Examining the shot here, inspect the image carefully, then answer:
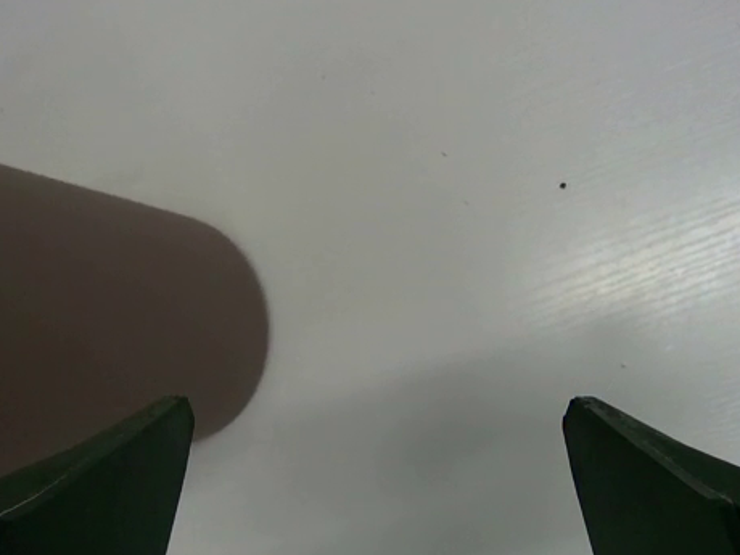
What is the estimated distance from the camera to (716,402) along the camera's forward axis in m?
0.322

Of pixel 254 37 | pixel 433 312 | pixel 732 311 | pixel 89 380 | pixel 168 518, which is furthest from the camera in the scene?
pixel 254 37

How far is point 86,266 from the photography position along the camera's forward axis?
25.4 cm

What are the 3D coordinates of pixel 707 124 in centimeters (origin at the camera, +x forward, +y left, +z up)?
(33.4, -17.9, 8.1)

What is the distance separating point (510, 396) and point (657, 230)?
0.121 m

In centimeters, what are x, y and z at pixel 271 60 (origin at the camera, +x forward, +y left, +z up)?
(42.9, 6.5, 14.3)

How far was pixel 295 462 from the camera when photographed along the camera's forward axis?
40.3cm

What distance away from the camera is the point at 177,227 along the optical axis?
377 millimetres

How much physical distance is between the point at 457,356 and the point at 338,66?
198 mm

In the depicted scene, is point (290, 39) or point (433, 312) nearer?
point (433, 312)

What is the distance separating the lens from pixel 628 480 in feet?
0.355

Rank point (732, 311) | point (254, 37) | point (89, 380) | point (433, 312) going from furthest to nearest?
1. point (254, 37)
2. point (433, 312)
3. point (732, 311)
4. point (89, 380)

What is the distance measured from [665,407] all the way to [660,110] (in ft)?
0.528

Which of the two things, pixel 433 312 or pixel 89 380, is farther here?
pixel 433 312

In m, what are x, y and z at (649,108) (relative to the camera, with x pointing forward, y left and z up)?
(0.345, -0.152, 0.092)

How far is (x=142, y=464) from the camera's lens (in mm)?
119

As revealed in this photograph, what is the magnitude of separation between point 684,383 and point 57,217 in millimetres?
311

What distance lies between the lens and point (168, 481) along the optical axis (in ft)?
0.435

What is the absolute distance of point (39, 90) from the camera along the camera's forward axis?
498mm

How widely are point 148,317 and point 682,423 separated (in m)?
0.276

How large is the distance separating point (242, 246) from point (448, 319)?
0.148 m

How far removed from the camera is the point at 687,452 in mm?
101

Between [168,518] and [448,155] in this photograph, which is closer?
[168,518]
